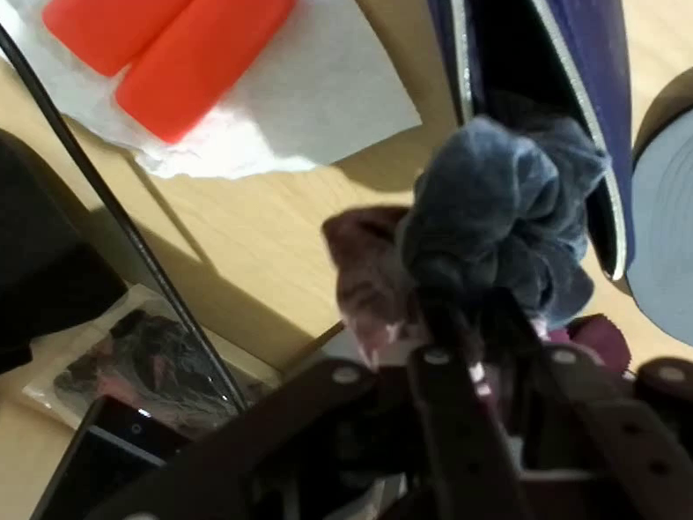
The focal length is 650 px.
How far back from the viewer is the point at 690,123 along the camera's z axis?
291 mm

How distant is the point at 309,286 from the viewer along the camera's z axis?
1.458 ft

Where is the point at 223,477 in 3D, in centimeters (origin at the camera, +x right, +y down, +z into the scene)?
(-1.8, 3.2, 9.4)

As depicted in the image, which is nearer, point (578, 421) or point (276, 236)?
point (578, 421)

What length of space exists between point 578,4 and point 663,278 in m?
0.224

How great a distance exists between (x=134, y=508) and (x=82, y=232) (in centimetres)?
33.6

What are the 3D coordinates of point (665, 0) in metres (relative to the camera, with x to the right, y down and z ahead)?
(0.134, -0.109, 0.273)

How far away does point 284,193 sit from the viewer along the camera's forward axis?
388 mm

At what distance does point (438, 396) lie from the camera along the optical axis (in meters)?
0.110

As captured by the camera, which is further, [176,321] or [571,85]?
[176,321]

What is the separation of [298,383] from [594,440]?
5.2 cm

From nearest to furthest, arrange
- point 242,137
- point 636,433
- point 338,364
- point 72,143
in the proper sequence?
point 636,433 → point 338,364 → point 72,143 → point 242,137

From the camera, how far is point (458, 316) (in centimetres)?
15.5

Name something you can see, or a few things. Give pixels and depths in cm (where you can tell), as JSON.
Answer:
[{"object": "black cable", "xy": [114, 204]}, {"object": "dark grey scrunchie", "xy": [494, 204], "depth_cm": 16.0}, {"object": "pink scrunchie", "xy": [366, 270], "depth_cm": 18.2}]

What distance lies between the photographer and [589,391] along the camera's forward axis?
0.377ft

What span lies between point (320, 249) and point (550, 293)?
0.840 feet

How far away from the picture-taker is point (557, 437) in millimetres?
113

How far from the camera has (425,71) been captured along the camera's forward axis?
1.035ft
